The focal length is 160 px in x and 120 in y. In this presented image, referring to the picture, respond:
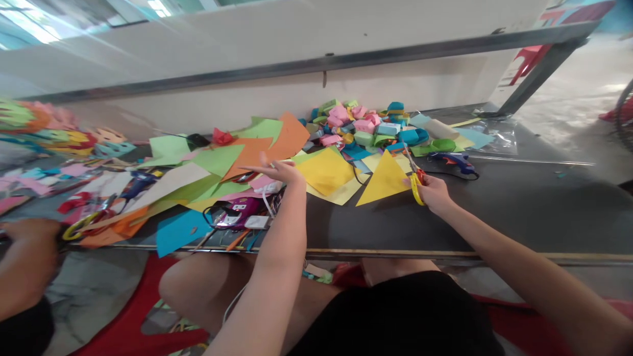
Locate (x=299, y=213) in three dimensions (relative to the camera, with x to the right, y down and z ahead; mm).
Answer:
(-35, 105, 369)

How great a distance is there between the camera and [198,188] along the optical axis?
22.30 inches

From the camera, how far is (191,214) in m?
0.525

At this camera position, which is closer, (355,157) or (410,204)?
(410,204)

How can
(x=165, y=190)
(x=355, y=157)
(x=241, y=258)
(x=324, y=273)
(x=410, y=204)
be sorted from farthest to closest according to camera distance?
(x=324, y=273)
(x=165, y=190)
(x=355, y=157)
(x=241, y=258)
(x=410, y=204)

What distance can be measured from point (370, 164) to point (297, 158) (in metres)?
0.222

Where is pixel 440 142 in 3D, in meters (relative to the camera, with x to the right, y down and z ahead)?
(0.405, -0.156, 0.468)

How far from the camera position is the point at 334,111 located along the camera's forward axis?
1.770 ft

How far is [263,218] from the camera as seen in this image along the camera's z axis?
41.4 cm

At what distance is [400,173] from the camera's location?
35.7cm

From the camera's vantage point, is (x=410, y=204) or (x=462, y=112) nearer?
(x=410, y=204)

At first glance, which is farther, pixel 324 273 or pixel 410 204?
pixel 324 273

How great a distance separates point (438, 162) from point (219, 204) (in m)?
0.641

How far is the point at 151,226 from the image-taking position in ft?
1.737

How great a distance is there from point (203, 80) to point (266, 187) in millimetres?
459

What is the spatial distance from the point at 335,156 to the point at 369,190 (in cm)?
19.9

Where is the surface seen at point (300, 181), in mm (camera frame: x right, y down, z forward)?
(-34, 11, 406)

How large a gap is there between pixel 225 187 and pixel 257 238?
246 millimetres

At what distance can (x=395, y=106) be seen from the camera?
0.527 m

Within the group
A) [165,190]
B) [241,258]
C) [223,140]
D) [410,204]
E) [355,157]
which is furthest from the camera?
[223,140]

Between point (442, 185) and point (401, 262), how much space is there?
268 mm

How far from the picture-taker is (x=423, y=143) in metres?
0.481

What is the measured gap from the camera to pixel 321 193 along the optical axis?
17.30 inches
